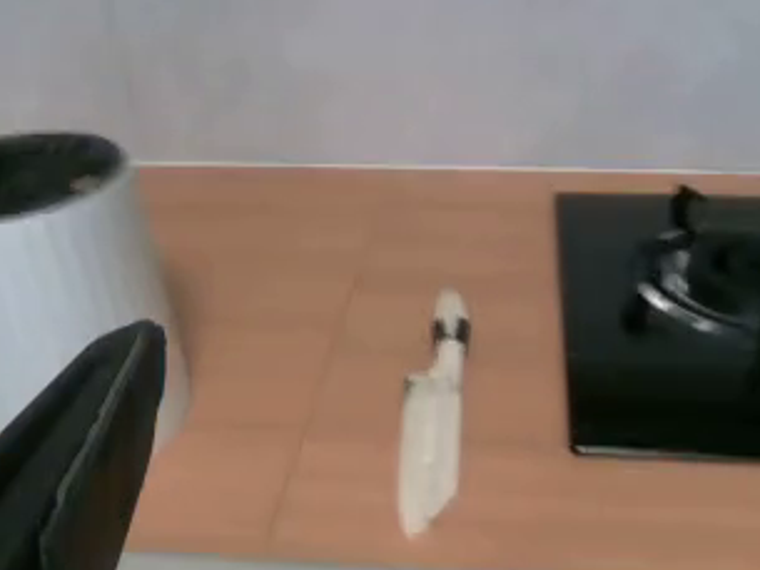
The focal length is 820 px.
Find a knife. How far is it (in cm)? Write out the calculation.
Location: (429, 401)
Edge pixels: (402, 411), (461, 415)
Span in pixels = √((461 - 402)² + (415 - 411)²) = 59 px
Physical span ≈ 4.2 cm
Depth = focal length · physical span / span in pixels = 820 · 4.2 / 59 = 58.4 cm
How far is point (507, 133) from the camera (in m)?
0.918
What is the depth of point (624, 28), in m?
0.835
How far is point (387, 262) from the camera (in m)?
0.767
